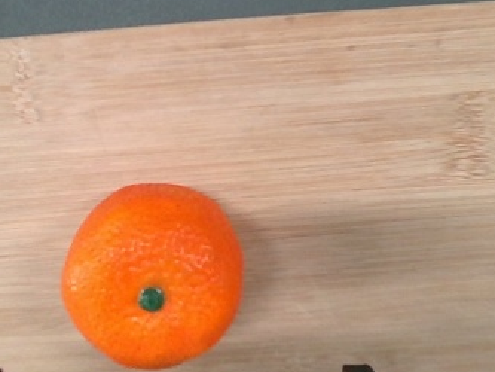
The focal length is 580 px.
The real-world width of the fruit is close to 0.06 meters.
Between the wooden cutting board and the fruit, the one more in the foreground is the fruit.
